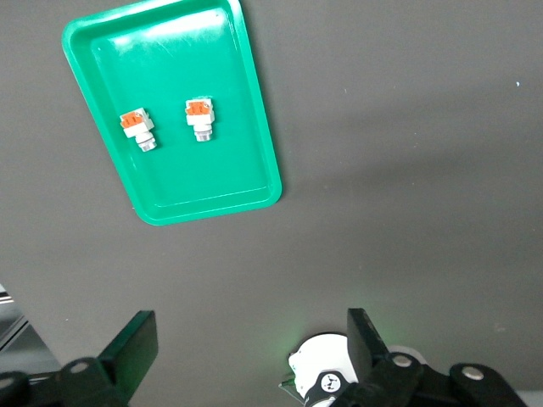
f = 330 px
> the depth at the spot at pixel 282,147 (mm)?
about 540 mm
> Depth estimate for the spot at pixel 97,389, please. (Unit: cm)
about 8.9 cm
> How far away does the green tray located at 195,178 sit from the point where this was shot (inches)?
about 22.5 in
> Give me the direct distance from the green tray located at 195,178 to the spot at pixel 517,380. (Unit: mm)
about 855 mm
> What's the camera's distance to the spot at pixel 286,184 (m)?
about 0.569 m
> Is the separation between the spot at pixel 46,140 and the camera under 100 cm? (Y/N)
Y
